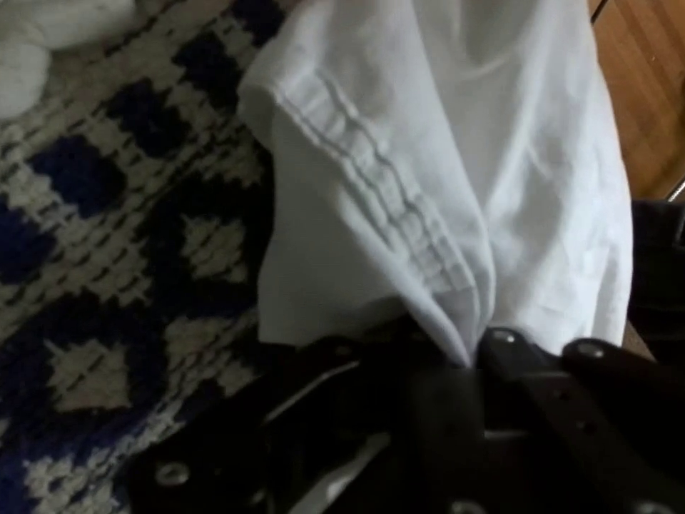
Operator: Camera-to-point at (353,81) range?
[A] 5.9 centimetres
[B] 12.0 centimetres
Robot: B
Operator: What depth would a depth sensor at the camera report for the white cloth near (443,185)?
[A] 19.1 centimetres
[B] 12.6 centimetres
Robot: B
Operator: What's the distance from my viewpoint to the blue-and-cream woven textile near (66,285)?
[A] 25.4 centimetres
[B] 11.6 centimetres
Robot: B
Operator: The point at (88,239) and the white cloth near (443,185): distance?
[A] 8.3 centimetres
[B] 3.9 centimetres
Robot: A
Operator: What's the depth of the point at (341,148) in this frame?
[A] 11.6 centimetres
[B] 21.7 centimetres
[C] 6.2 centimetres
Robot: A
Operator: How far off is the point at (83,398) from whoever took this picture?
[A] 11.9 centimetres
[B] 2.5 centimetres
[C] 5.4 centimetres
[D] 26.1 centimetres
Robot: A
